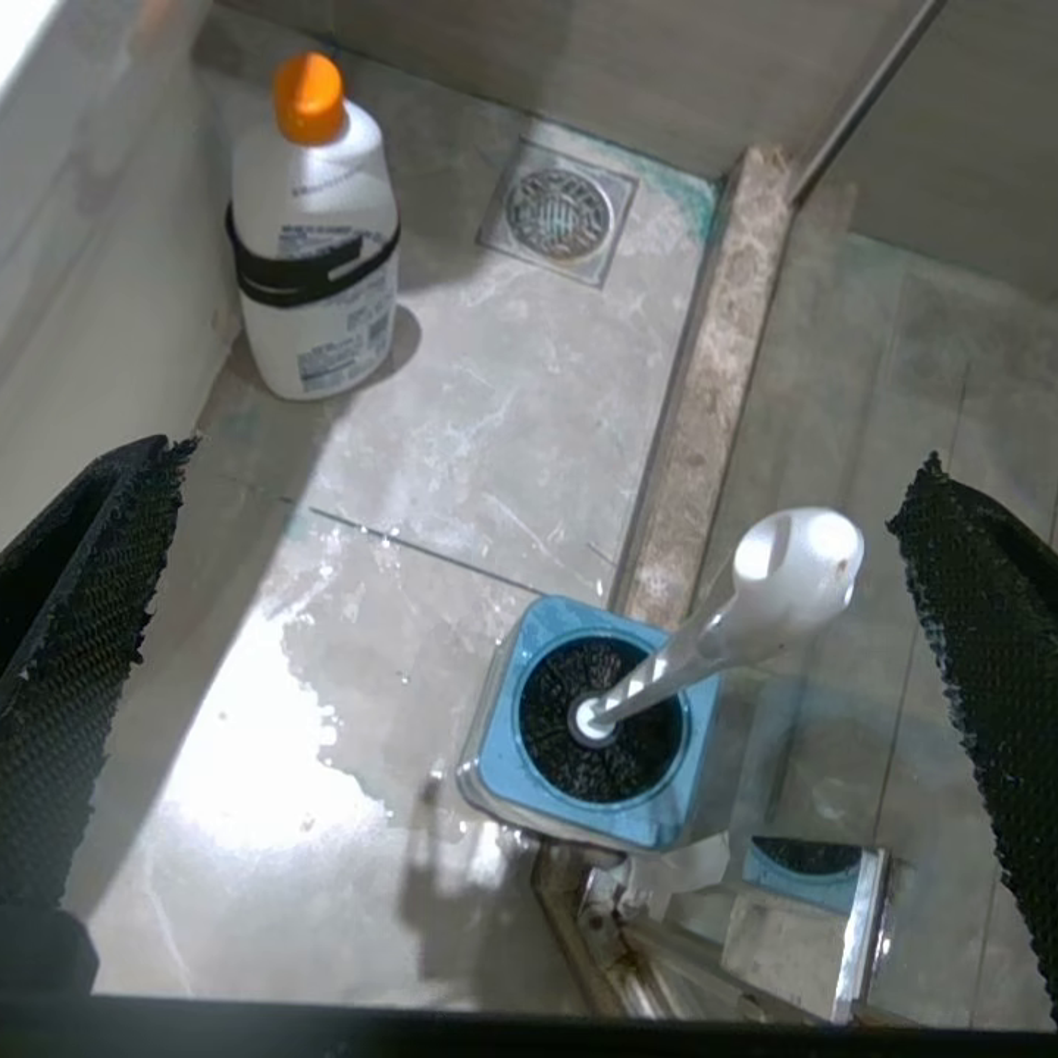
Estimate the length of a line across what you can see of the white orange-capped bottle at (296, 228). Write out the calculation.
Real size ~ 8.6 cm
Edges: (233, 239), (395, 212)
Apparent size = sqrt((395 - 233)**2 + (239 - 212)**2) = 164 px
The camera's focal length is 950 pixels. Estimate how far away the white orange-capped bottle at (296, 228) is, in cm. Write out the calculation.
Depth = focal length * real size / apparent size = 950 * 8.6 / 164 = 49.8 cm
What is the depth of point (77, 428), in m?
0.47
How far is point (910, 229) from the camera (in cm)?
70.5
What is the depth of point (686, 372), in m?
0.65
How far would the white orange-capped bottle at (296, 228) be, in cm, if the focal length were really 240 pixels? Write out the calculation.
Depth = focal length * real size / apparent size = 240 * 8.6 / 164 = 12.6 cm
